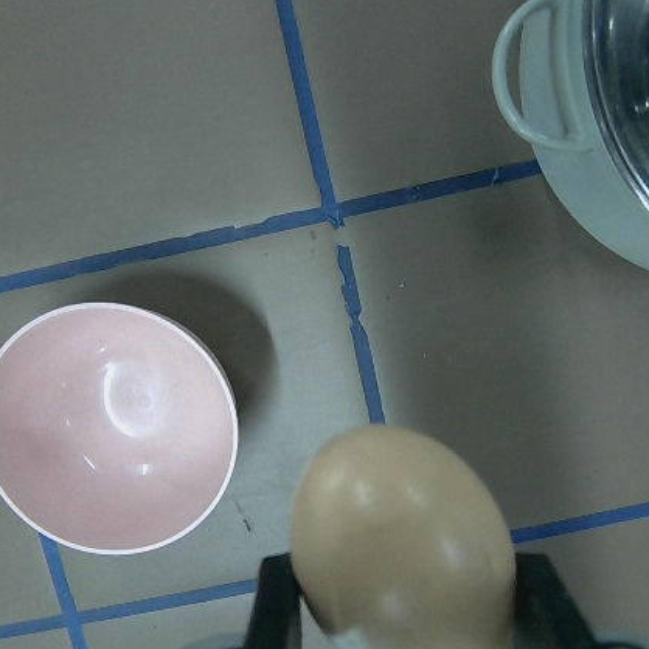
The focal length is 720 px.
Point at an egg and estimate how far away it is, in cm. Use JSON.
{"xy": [401, 553], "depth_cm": 14.7}
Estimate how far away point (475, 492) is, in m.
0.16
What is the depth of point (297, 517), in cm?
16.0
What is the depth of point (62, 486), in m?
0.44
